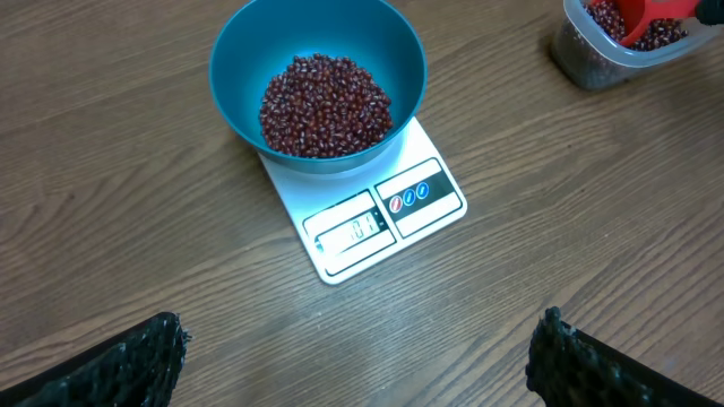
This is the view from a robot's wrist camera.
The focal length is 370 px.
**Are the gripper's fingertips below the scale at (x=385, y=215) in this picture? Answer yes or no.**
yes

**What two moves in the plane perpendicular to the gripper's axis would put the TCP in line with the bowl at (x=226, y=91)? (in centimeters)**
10.7 cm to the left, 2.6 cm up

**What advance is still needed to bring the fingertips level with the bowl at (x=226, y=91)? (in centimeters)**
22.7 cm

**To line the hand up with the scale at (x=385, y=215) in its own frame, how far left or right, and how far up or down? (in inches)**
0.8 in to the right, 3.3 in down

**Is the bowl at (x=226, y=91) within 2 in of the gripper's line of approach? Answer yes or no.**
no

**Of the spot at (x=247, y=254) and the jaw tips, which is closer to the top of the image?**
the spot at (x=247, y=254)

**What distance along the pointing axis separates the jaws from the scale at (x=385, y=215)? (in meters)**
0.225 m

